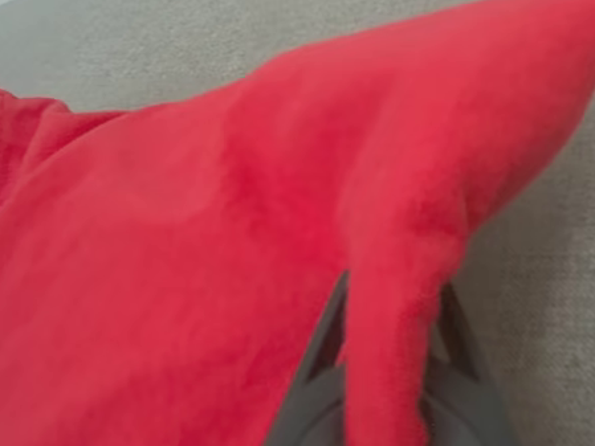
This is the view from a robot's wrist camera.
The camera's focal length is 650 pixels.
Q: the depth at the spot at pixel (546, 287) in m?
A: 0.116 metres.
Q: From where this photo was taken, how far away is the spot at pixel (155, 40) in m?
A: 0.275 metres.
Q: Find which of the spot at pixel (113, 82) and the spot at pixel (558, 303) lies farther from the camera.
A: The spot at pixel (113, 82).
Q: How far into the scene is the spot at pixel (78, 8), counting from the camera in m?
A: 0.357 metres.
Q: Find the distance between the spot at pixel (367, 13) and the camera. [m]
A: 0.205 metres.
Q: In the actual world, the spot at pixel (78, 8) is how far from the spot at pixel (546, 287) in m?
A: 0.313 metres.
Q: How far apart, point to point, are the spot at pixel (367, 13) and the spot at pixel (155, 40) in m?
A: 0.105 metres.
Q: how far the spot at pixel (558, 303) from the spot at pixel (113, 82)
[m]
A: 0.206 metres.
